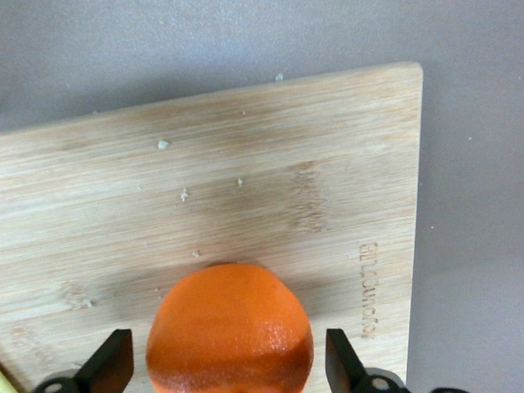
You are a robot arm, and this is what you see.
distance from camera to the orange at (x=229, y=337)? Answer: Approximately 12.7 cm.
